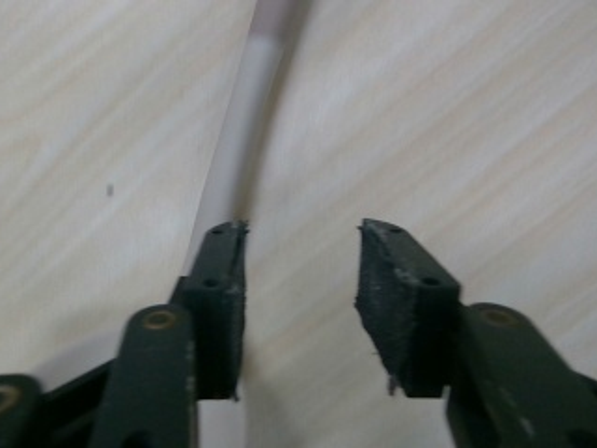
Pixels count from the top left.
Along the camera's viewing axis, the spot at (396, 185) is sixteen centimetres out.
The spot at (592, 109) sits sixteen centimetres from the camera.
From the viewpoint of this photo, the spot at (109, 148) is seventeen centimetres away.
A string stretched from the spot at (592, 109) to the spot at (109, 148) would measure nineteen centimetres.
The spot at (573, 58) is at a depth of sixteen centimetres.
